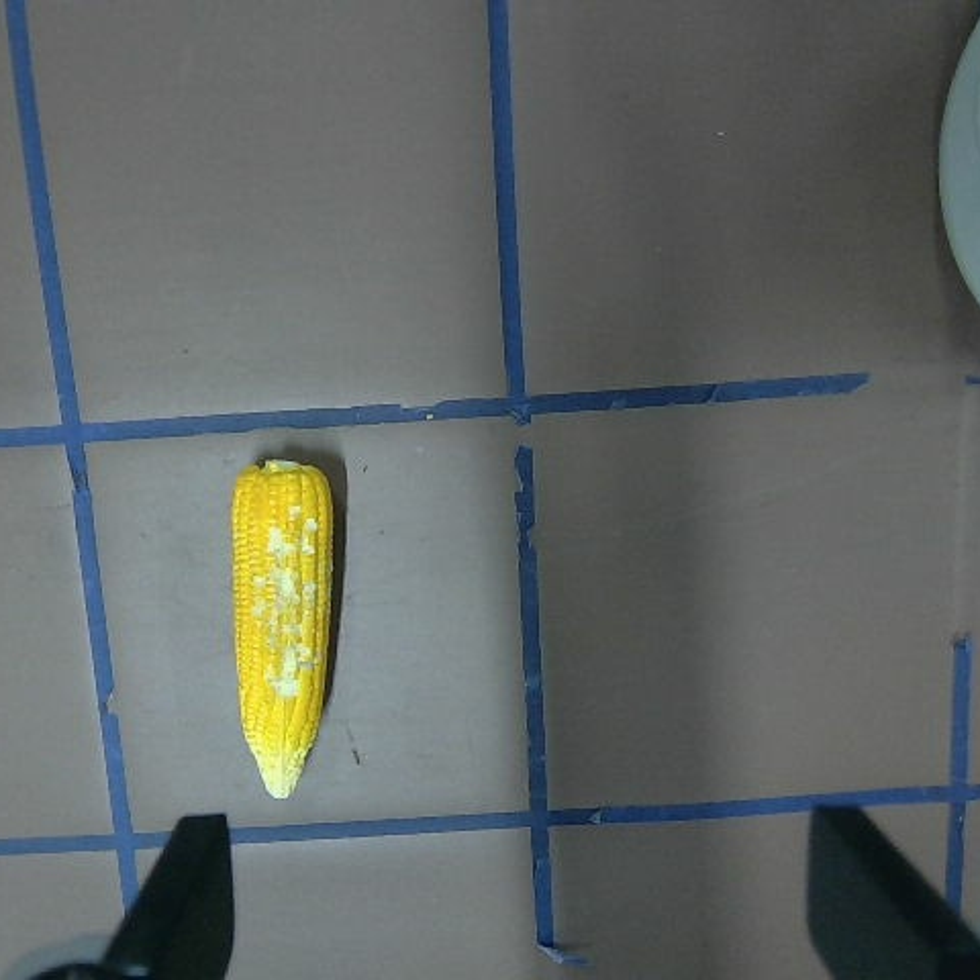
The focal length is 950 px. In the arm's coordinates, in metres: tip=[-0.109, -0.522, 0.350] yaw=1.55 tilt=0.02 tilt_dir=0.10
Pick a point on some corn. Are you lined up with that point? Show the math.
Corn: pixel (280, 499)
Where the gripper would land: (464, 514)
Error right in the picture ~ -0.092 m
Error up in the picture ~ 0.016 m
Picture right, in the arm's axes = (cos(yaw), sin(yaw)) = (cos(1.55), sin(1.55)) = (0.021, 1.000)
Picture up, in the arm's axes = (-sin(yaw), cos(yaw)) = (-1.000, 0.021)
Move = error right * picture right + error up * picture up = -0.092 * (0.021, 1.000) + 0.016 * (-1.000, 0.021) = (-0.018, -0.092) m
Target = tip + move = (-0.109, -0.522) + (-0.018, -0.092) = (-0.127, -0.614) m
Length of the move = sqrt((-0.018)**2 + (-0.092)**2) = 0.094 m
Lined up (within 0.02 m)? 0.094 >= 0.02, so no
